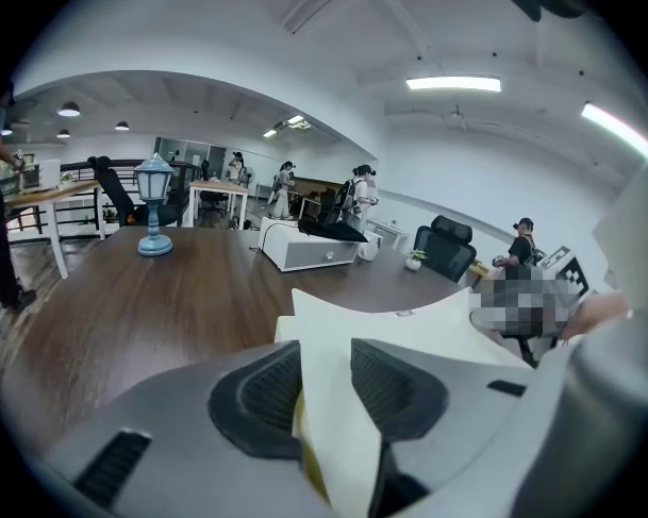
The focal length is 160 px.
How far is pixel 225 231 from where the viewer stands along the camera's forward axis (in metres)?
0.439

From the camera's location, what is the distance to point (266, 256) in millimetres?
367

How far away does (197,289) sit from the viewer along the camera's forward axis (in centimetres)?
20.6

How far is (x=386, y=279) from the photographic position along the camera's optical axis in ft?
1.489

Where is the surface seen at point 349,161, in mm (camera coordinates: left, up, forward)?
(-660, 2570, 3784)

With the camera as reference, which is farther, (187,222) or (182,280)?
(187,222)

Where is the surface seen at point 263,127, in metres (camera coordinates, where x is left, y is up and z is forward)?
(1.923, 4.163, 4.042)

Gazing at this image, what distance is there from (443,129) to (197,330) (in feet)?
13.109

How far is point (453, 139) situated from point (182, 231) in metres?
3.812

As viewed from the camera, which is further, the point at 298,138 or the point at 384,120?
the point at 298,138

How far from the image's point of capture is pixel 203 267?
25.8 centimetres

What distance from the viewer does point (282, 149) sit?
15.457ft

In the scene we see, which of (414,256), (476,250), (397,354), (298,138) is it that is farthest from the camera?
(298,138)

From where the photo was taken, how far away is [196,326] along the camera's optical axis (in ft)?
0.507

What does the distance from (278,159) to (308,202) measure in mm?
1916

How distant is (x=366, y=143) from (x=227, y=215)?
3.337 metres

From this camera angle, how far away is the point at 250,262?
326mm
